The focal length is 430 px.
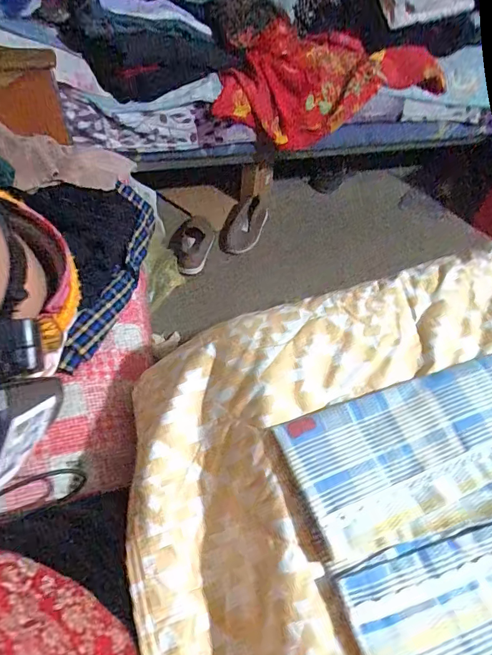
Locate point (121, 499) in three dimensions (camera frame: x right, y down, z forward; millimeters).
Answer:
(-130, 180, 446)

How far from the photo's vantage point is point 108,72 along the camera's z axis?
1.104m

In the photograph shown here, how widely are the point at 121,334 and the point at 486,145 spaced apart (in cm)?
133.3

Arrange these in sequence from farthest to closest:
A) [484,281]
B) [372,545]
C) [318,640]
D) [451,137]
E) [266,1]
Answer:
[451,137]
[266,1]
[484,281]
[372,545]
[318,640]

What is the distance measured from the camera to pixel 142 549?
1.268ft

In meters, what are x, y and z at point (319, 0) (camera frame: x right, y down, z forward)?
(0.214, -0.952, 1.240)

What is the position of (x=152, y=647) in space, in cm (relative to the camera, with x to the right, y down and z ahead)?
(-7.6, 25.8, 34.3)

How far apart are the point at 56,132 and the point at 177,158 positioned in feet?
1.067

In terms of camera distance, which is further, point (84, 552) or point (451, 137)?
point (451, 137)

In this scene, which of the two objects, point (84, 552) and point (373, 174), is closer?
point (84, 552)

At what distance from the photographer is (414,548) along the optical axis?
358 mm

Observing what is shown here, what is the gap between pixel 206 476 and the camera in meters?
0.438

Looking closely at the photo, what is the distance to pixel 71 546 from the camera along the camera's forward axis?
40.3 cm

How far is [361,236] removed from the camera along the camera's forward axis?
1.699m

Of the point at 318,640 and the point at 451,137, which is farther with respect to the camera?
the point at 451,137

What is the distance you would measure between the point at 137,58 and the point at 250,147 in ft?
1.175

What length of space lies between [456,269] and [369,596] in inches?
15.81

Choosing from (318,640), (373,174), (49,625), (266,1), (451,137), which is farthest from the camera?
(373,174)

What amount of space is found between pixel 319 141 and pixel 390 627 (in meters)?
1.200

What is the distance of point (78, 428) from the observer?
532 mm

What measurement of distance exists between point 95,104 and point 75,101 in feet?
0.147

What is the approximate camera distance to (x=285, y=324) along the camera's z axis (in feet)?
1.601

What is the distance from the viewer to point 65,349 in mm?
560
